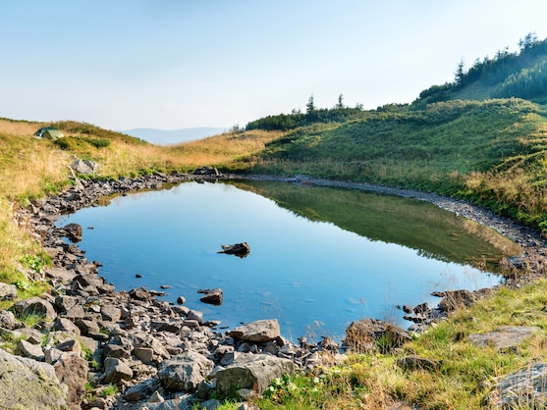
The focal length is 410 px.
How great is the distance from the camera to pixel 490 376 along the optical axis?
6075 mm

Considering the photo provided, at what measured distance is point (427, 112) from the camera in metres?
64.1

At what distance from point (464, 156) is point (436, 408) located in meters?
41.1

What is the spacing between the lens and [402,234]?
76.1ft

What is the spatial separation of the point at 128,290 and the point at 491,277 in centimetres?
1351

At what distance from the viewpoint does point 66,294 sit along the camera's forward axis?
11.7m

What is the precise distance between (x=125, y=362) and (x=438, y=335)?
6713mm

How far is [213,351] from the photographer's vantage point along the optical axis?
947 centimetres

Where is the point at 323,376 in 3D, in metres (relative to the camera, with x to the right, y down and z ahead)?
(0.82, 2.81, 6.74)

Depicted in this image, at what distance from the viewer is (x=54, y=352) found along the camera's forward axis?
689 centimetres

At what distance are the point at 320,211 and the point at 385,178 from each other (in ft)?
47.2

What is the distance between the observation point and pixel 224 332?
11.0 m

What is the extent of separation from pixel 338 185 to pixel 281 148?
19007 millimetres

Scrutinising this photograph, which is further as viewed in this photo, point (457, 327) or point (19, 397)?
point (457, 327)

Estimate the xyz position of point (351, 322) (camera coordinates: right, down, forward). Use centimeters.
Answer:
(223, 338, 1182)

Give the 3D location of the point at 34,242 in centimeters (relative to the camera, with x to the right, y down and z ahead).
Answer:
(-850, 135, 1466)

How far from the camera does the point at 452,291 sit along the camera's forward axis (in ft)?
43.6

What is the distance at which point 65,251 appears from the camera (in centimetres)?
1655

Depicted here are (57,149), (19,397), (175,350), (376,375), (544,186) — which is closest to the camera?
(19,397)

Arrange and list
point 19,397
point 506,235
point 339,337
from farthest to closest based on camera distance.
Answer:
point 506,235, point 339,337, point 19,397

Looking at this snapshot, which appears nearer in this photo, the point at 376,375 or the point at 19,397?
the point at 19,397

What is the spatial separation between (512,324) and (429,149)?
41.9 m

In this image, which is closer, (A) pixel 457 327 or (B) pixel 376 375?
(B) pixel 376 375
